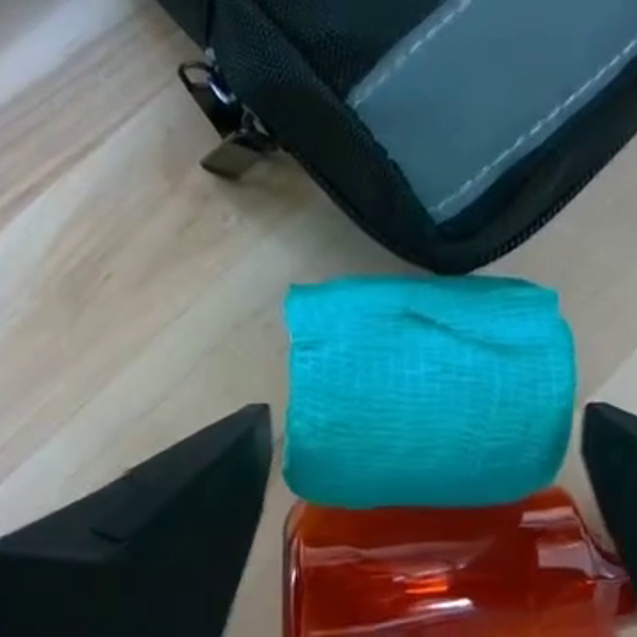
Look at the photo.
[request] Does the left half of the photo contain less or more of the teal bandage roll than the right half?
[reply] less
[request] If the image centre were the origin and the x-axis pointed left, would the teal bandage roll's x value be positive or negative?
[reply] negative
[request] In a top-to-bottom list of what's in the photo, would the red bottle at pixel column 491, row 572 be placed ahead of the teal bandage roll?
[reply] no
